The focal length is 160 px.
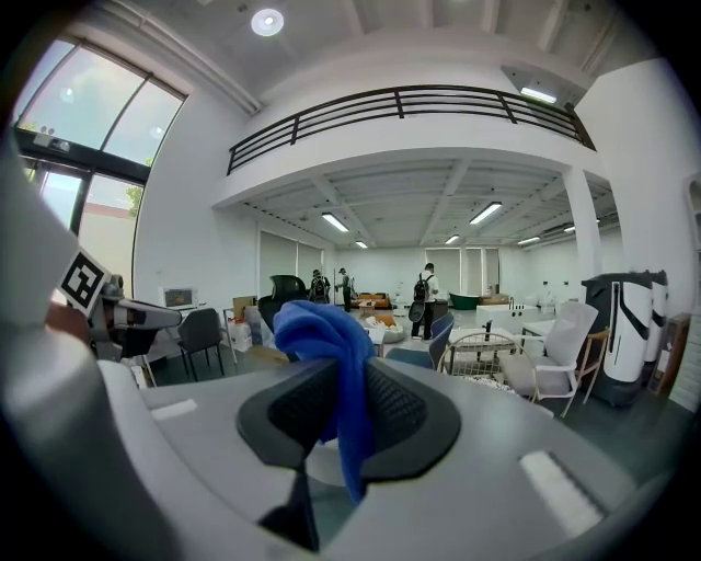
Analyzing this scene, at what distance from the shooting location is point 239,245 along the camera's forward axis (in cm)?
291.7

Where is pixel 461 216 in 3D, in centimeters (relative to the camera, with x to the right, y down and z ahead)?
(269.2, -150.4, 357.1)

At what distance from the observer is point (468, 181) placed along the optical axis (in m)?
2.117

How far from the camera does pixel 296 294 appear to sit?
120.2 centimetres

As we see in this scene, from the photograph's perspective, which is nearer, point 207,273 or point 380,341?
point 380,341

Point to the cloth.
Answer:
[330,352]

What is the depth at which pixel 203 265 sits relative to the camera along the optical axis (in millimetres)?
2225

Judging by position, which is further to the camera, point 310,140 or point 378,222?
point 378,222

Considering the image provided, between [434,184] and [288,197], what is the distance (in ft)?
8.542

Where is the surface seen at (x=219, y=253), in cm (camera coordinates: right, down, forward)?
(-244.8, -41.8, 251.7)

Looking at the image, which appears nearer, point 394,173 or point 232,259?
point 394,173

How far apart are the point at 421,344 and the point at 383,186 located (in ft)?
9.847

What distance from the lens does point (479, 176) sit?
1.945m

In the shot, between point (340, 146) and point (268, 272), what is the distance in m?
3.181

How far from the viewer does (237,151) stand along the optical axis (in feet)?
7.653

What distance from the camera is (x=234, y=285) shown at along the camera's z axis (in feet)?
9.351

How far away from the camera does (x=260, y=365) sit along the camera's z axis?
189.3cm

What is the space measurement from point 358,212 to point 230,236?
9.043 ft
